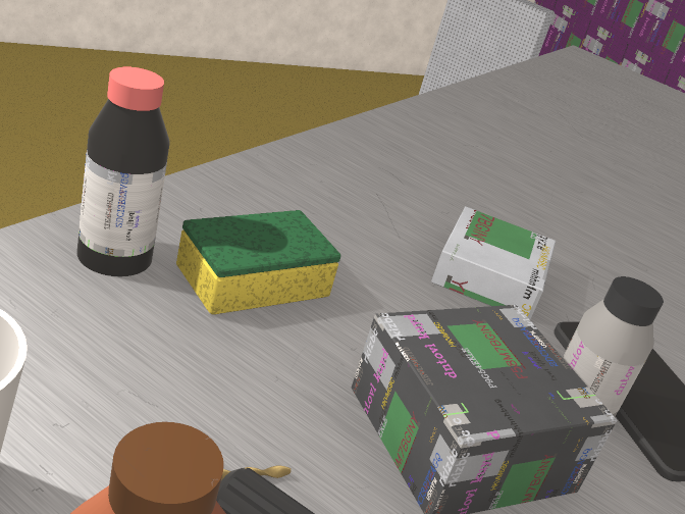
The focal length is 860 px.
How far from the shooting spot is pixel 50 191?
2.309m

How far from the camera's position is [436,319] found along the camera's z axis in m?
0.477

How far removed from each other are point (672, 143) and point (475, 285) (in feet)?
1.721

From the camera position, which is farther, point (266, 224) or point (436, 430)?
point (266, 224)

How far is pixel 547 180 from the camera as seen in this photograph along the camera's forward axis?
2.707 feet

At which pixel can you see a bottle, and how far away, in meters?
(615, 340), 0.483 meters

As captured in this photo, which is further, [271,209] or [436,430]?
[271,209]

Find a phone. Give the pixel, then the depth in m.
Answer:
[672,424], 0.528 m

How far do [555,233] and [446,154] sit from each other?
0.141 metres

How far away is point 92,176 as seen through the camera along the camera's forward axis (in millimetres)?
502

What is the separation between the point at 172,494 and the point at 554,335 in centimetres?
41.6

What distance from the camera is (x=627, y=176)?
88.3cm

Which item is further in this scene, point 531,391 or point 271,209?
point 271,209

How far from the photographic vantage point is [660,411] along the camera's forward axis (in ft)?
1.762

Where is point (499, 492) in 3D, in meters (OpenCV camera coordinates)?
(0.080, 0.119, 0.435)

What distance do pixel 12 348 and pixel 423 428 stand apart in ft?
0.641

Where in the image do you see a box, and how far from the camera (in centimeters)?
(478, 408), 42.0 centimeters

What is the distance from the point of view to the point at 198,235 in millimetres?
529

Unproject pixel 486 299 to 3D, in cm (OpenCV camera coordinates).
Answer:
(10.2, 3.0, 60.7)

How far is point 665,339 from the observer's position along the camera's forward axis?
0.629m
